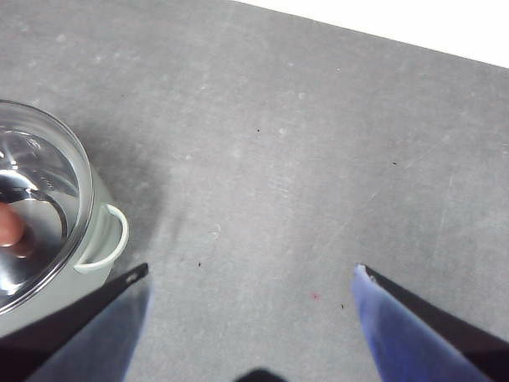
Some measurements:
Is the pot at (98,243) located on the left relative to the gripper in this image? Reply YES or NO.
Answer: YES
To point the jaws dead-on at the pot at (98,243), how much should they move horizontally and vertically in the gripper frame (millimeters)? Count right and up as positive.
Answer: [-158, -108]
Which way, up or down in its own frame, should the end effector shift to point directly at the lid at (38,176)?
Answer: down
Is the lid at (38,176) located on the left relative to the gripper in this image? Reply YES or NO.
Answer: YES
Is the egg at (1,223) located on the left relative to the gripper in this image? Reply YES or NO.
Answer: YES
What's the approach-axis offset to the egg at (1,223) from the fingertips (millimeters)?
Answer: 251
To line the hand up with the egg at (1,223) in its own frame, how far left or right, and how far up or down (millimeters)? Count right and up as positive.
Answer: [-267, -96]
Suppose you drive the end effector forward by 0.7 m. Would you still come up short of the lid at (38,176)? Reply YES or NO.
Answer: NO
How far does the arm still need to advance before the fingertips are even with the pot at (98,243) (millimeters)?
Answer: 228
